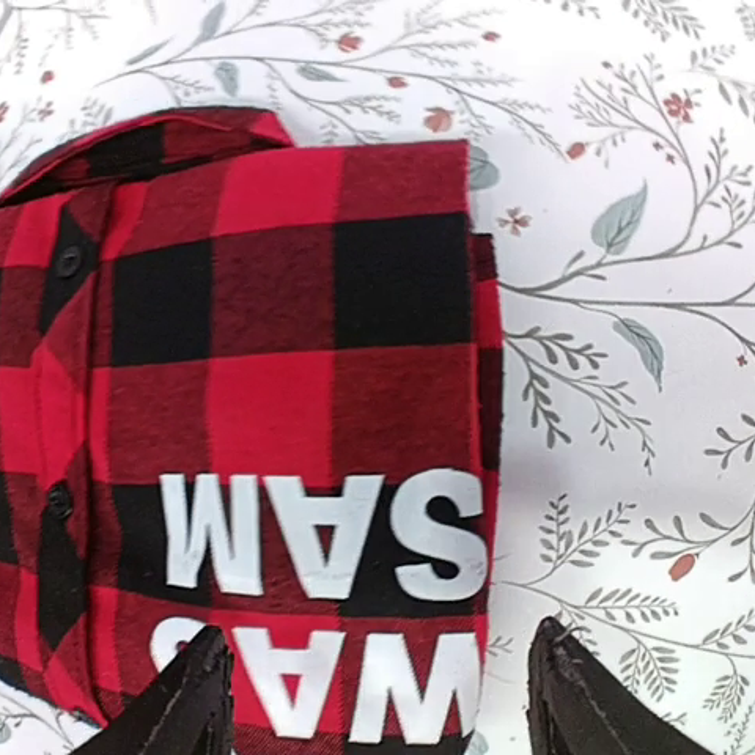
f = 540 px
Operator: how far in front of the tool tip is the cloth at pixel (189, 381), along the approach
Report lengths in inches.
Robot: 3.1 in.
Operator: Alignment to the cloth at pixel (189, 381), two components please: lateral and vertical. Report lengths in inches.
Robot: 2.2 in left, 0.7 in up.
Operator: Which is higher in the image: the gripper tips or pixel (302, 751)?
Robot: The gripper tips.
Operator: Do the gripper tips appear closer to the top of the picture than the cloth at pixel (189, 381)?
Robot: No.
